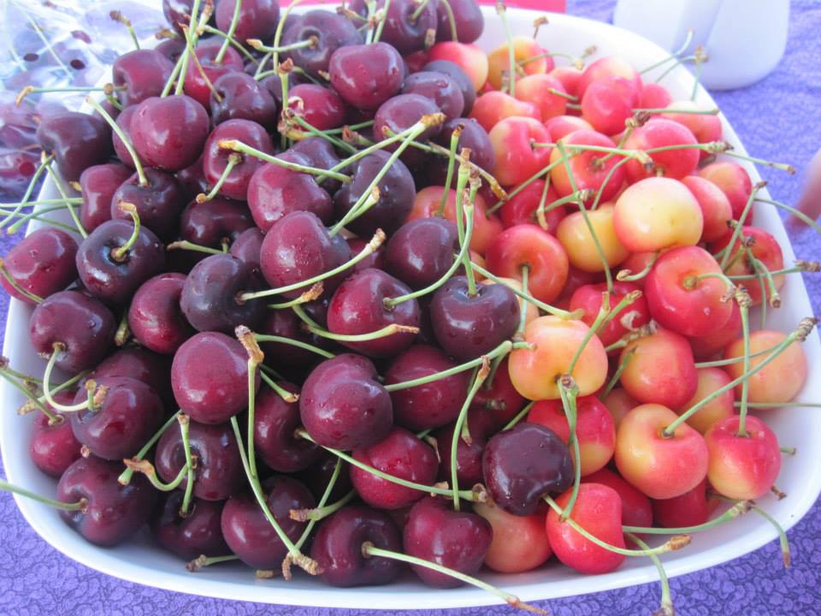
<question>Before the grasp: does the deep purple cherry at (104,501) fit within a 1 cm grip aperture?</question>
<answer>No.</answer>
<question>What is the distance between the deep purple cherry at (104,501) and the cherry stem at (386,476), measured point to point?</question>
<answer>7.3 cm.</answer>
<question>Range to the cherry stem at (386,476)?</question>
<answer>21.7 cm.</answer>
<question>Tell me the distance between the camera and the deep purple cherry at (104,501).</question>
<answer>22.5 cm.</answer>
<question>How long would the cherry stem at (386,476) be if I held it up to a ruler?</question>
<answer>4.8 cm.</answer>
